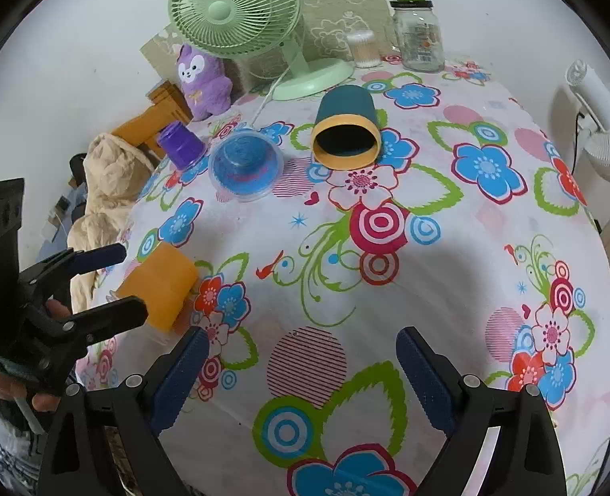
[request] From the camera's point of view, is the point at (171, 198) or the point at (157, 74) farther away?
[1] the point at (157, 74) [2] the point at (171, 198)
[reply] 1
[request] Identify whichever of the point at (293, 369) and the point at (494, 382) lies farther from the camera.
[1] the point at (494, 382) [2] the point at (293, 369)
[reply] 2
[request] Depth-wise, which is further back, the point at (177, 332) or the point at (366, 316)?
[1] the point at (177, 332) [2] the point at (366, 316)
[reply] 1
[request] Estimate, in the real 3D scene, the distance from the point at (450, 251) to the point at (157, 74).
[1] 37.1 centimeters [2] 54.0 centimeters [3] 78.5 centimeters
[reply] 3
